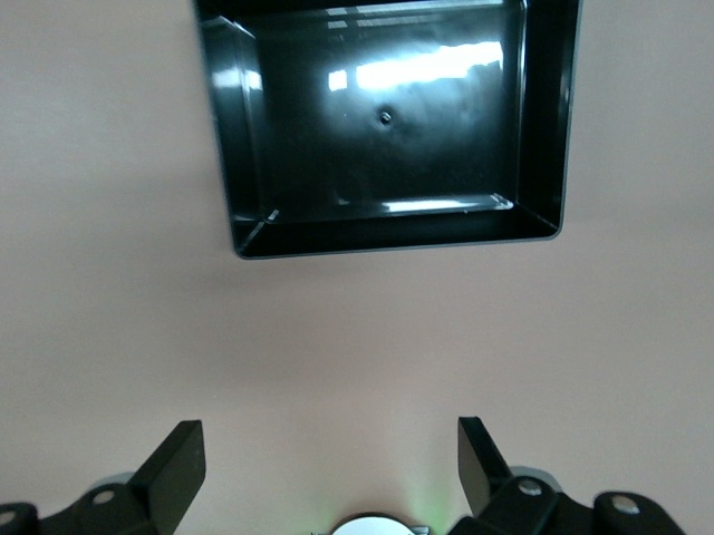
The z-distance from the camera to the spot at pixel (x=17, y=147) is 48.4 centimetres.
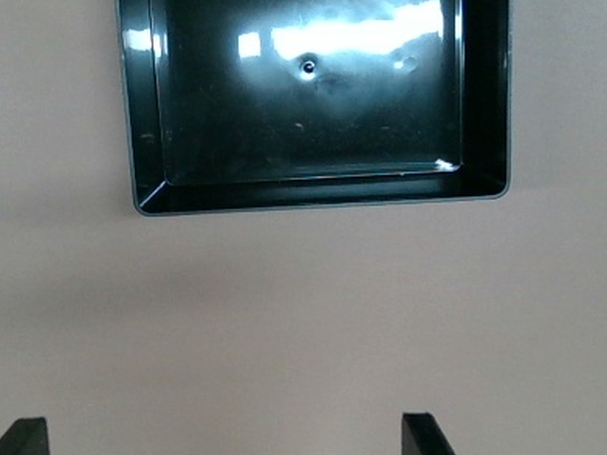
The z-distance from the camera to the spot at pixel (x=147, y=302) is 63.0 centimetres.
